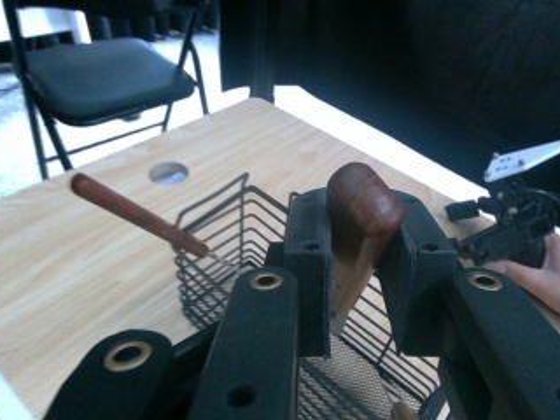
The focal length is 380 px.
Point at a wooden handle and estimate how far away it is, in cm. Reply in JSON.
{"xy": [88, 188], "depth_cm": 20.3}
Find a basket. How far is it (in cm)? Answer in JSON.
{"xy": [352, 385], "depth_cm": 32.5}
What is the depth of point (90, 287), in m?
0.36
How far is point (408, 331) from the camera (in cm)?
8.2
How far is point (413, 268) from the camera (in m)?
0.08
